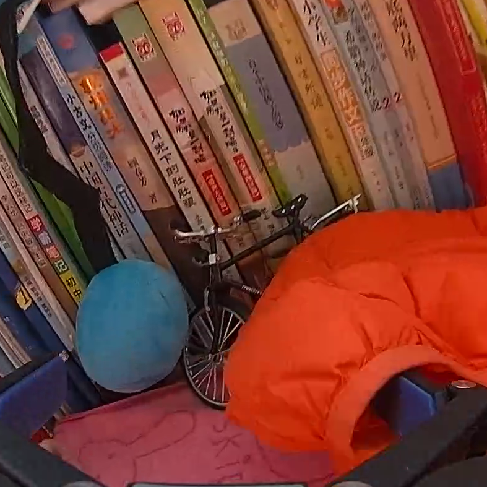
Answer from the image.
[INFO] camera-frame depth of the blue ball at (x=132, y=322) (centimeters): 24.3
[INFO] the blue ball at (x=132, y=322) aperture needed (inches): 2.5
